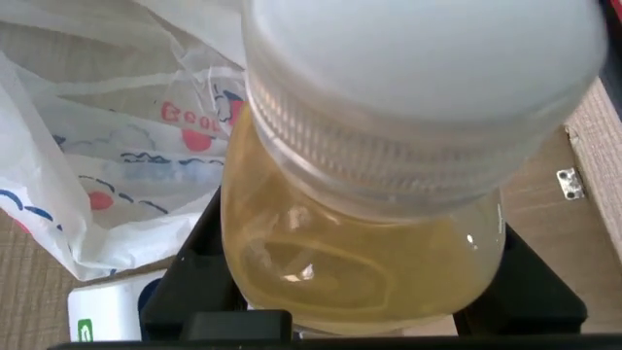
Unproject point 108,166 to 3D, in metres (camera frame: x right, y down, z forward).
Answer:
(-0.141, -0.004, 0.220)

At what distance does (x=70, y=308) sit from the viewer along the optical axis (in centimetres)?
18.5

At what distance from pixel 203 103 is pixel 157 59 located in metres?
0.052

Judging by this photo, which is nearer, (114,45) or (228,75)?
(114,45)

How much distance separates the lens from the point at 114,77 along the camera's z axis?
0.238 meters

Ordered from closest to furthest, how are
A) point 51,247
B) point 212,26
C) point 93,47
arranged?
point 51,247 < point 93,47 < point 212,26

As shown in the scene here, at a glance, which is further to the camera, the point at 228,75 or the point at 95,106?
the point at 228,75

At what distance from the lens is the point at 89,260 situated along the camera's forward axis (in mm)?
150

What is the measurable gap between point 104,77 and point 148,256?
14.7 centimetres

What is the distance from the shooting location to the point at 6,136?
12.4cm

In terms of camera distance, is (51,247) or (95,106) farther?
(95,106)

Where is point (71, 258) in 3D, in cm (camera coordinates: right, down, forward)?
(-11.2, 4.0, 14.6)

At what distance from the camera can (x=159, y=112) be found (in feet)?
0.859

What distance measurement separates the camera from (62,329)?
183mm

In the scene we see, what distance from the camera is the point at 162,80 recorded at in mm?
271

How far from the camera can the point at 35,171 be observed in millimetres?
128

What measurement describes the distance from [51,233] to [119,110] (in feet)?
0.419

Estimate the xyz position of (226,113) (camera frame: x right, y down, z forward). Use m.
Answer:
(-0.081, -0.059, 0.310)

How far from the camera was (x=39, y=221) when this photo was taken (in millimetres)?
136

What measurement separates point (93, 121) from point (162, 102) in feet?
0.182

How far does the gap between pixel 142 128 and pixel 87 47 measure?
6.5cm

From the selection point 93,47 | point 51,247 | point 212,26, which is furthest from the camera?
point 212,26
